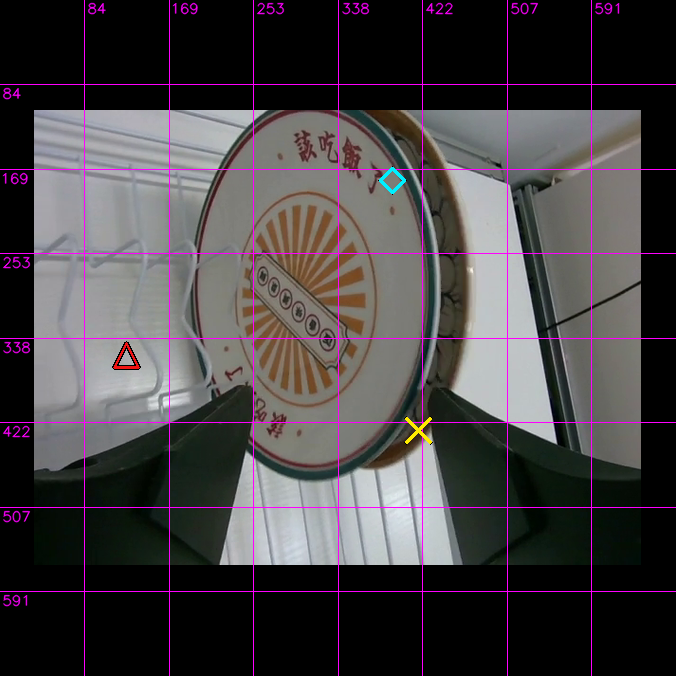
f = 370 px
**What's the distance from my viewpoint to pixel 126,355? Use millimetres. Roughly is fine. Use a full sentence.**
The depth of pixel 126,355 is 256 millimetres.

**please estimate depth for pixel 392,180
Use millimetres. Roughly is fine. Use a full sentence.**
From where the picture was taken, pixel 392,180 is about 155 millimetres away.

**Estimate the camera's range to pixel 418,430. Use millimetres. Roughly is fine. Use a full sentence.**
In this image, the depth of pixel 418,430 is roughly 153 millimetres.

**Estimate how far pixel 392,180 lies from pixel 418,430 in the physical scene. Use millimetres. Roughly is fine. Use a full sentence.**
As the crow flies, pixel 418,430 to pixel 392,180 is 104 millimetres.

